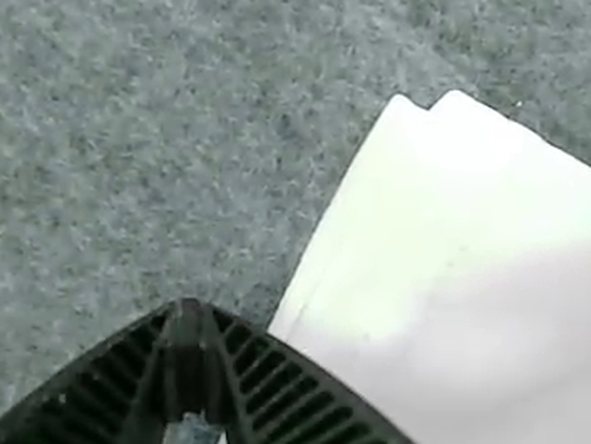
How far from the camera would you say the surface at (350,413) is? 100 mm
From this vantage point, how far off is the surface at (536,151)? 148 mm
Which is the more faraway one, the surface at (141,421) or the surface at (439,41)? the surface at (439,41)
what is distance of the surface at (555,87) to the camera 155 mm
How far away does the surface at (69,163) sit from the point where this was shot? 145 mm
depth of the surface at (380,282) 141 mm
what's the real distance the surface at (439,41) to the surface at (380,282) 51 mm
